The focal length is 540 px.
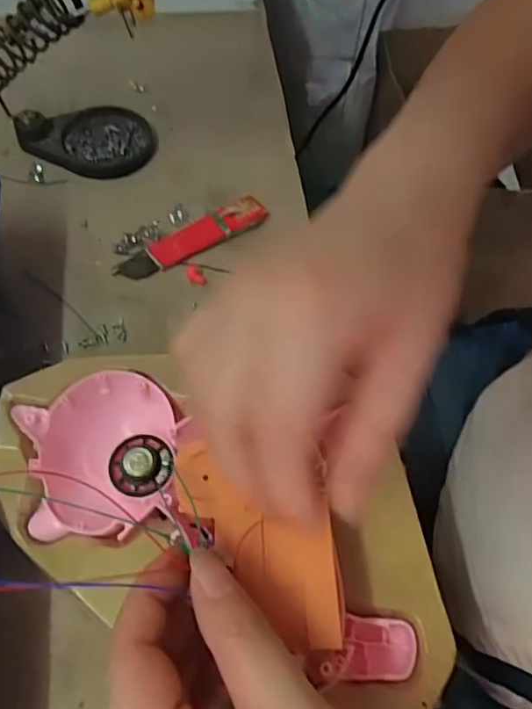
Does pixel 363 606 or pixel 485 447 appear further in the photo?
pixel 485 447

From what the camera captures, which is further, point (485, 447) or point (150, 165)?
point (150, 165)

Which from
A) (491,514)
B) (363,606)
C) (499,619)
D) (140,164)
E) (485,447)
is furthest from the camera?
(140,164)

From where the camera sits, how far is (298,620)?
189 mm

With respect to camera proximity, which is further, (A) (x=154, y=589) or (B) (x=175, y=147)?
(B) (x=175, y=147)

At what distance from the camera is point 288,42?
0.75m

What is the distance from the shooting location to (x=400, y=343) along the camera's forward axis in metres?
0.17

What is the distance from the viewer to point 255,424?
0.15m

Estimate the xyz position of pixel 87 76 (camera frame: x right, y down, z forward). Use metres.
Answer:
(-0.133, -0.206, 0.399)

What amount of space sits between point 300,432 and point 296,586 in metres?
0.07

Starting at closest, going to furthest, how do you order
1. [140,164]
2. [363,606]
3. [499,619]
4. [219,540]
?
[219,540] → [363,606] → [499,619] → [140,164]

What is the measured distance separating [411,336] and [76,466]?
0.16 metres

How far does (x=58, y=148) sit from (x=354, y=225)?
285 millimetres

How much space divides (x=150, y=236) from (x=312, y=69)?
1.843ft

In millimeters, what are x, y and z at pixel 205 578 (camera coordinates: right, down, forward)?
(-19, 71, 172)

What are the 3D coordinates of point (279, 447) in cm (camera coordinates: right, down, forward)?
(0.4, 2.6, 15.5)

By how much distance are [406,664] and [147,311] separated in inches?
8.78

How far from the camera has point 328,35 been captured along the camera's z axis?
2.522 ft

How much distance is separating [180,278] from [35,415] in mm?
135

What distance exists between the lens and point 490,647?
288 mm

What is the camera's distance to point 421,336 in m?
0.17

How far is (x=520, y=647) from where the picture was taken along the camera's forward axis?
26.8cm

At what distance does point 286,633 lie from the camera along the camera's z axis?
0.614 feet
